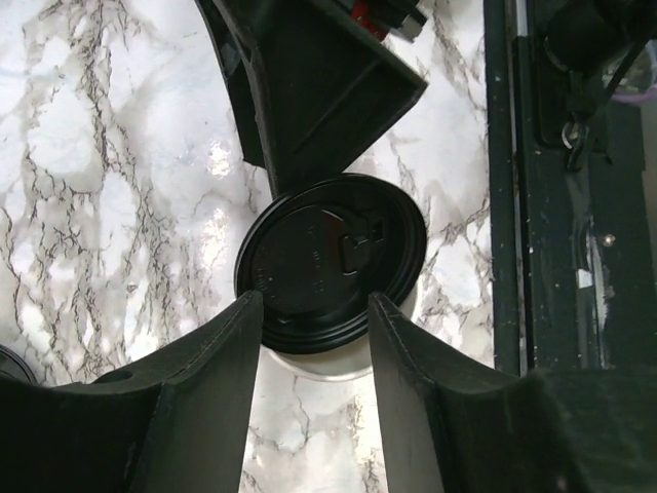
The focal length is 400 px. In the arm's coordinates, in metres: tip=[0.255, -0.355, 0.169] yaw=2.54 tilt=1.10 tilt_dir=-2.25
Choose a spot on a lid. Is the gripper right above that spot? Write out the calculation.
Lid: at (341, 240)
Where the gripper would land: (307, 307)
Offset right in the picture ~ 0.011 m
Offset up in the picture ~ 0.026 m
Picture right, in the arm's axes = (cos(yaw), sin(yaw)) = (cos(2.54), sin(2.54)) = (-0.824, 0.566)
Picture up, in the arm's axes = (-sin(yaw), cos(yaw)) = (-0.566, -0.824)
Move = offset right * picture right + offset up * picture up = 0.011 * (-0.824, 0.566) + 0.026 * (-0.566, -0.824) = (-0.024, -0.015) m
New position = tip + move = (0.255, -0.355) + (-0.024, -0.015) = (0.231, -0.370) m
Distance to move = sqrt((-0.024)**2 + (-0.015)**2) = 0.028 m
Lined up (within 0.02 m)? 0.028 >= 0.02, so no
